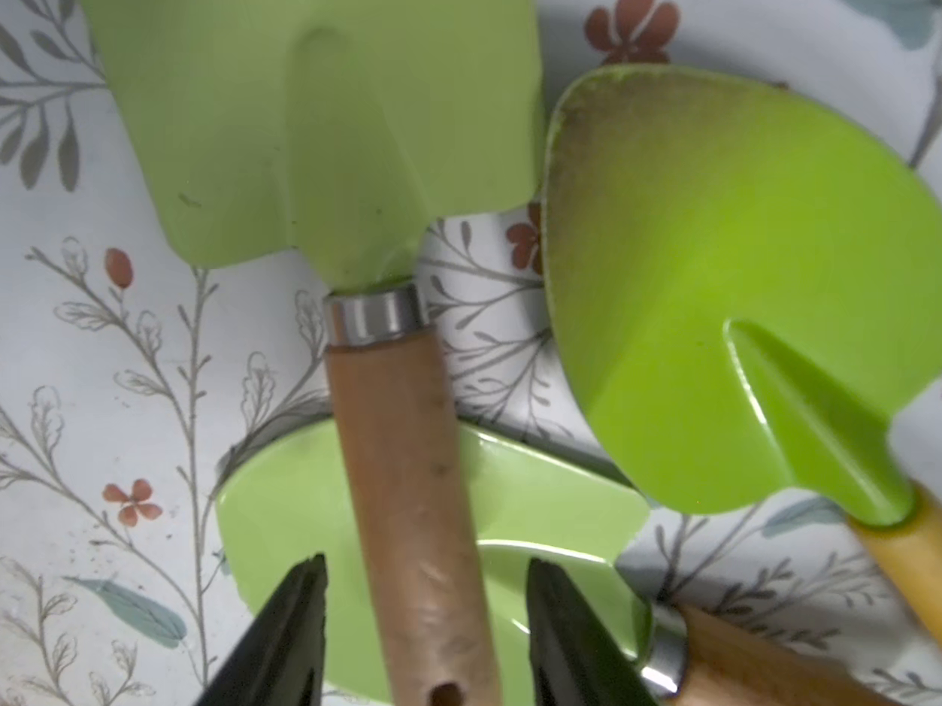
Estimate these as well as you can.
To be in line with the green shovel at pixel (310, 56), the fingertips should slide 21 mm to the left.
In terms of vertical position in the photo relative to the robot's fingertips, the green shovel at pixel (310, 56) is further up.
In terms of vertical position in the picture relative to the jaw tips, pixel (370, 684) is further down.
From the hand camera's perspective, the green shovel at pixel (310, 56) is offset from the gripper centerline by 84 mm up.
